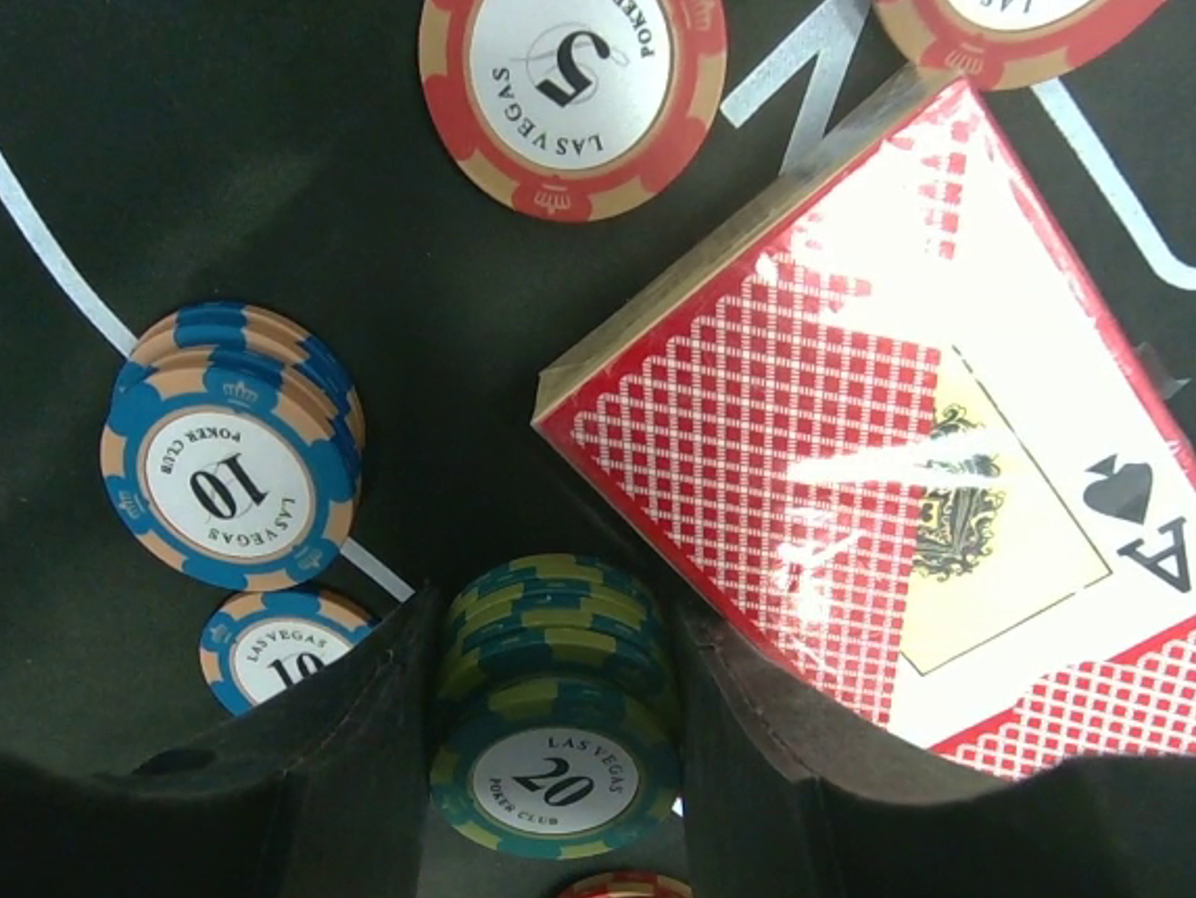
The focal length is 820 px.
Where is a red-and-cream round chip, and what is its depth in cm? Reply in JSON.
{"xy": [572, 101], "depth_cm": 10.7}
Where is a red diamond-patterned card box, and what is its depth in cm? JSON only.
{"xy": [879, 418], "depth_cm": 10.7}
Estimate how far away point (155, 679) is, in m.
0.17
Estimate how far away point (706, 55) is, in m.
0.10
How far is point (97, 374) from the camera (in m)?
0.13
